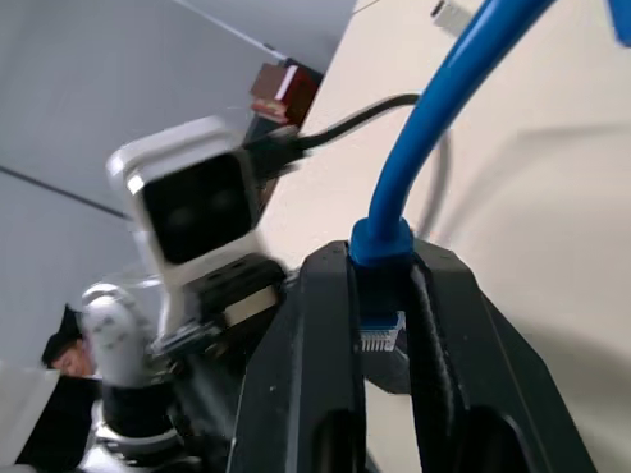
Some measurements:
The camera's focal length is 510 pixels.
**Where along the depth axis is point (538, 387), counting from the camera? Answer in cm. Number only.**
6

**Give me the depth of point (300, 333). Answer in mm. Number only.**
68

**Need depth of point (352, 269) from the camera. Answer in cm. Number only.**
8

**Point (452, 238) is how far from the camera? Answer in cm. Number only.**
29

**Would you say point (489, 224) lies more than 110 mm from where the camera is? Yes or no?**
yes

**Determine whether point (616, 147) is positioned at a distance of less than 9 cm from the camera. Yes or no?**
no

